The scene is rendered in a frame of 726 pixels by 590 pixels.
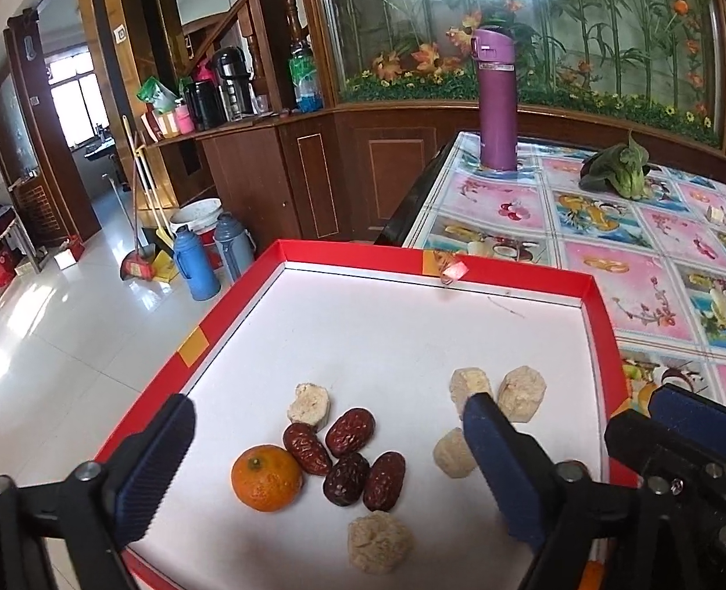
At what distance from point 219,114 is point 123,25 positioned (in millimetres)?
821

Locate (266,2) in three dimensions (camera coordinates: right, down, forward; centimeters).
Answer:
(-36.6, -124.1, 109.3)

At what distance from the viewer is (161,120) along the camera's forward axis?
1413mm

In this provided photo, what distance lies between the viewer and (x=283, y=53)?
125.3 cm

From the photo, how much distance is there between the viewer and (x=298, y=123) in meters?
1.301

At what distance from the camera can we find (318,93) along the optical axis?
1283 mm

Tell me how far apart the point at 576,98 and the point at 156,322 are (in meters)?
2.054

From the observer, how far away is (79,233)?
248.5 centimetres

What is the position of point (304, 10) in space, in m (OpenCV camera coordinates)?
(-0.212, -1.212, 1.148)

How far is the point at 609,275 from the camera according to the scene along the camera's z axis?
28.4 cm

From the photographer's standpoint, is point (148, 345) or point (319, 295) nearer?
point (319, 295)

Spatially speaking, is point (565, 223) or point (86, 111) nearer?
point (565, 223)

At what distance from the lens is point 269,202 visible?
1512 mm

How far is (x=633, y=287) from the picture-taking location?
10.46 inches

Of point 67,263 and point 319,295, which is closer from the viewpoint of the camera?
point 319,295

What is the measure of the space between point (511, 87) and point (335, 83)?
106.7 centimetres

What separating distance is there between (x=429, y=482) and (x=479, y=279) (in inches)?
6.16
